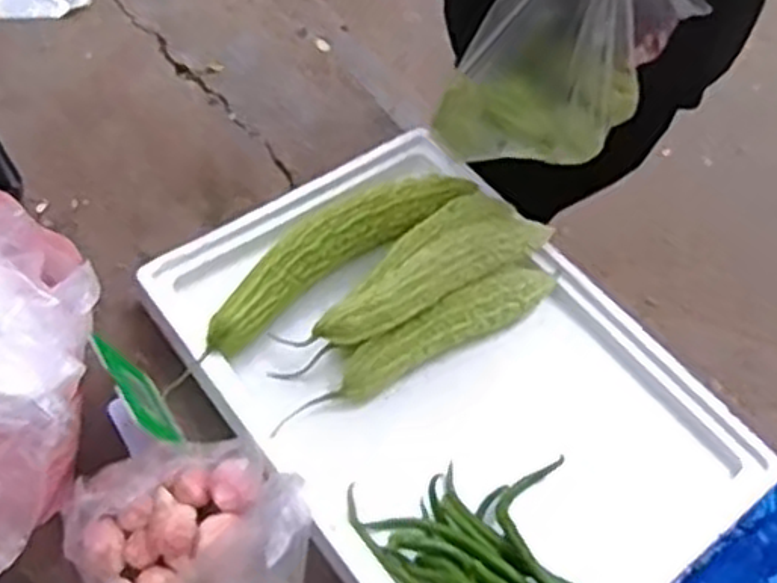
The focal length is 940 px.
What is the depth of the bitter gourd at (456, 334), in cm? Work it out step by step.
Opposite edges: (333, 394), (553, 279)
True size ≈ 28.1 cm
Size in pixels = √((553 - 333)² + (394 - 279)²) = 248 px
Distance from the camera = focal length × true size / size in pixels = 940 × 28.1 / 248 = 106.5 cm
